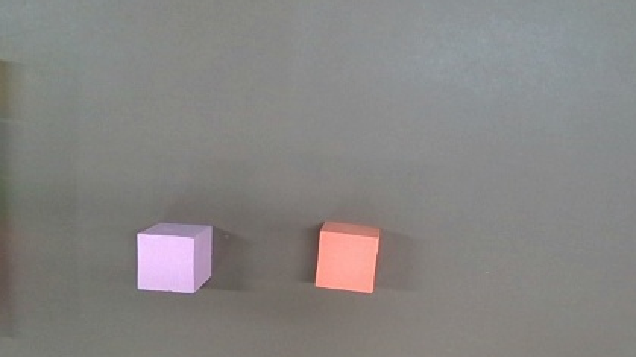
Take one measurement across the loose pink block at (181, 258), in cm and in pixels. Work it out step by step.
True size: about 7.8 cm
Opposite edges: (137, 258), (211, 258)
Apparent size = 211 - 137 = 74 px
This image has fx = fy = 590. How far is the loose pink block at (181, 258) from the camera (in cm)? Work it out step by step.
Depth = focal length * true size / apparent size = 590 * 7.8 / 74 = 62.2 cm
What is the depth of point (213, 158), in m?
0.650
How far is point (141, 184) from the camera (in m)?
0.657
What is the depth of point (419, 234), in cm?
66.4
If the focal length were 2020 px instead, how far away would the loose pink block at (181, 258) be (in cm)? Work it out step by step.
Depth = focal length * true size / apparent size = 2020 * 7.8 / 74 = 212.9 cm
